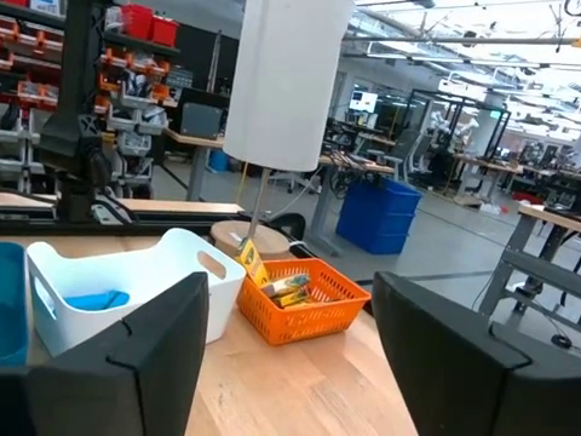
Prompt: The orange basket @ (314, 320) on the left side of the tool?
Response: No.

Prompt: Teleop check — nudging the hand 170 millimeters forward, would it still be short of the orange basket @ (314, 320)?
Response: Yes.

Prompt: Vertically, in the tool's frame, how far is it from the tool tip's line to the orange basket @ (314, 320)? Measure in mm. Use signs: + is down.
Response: +218

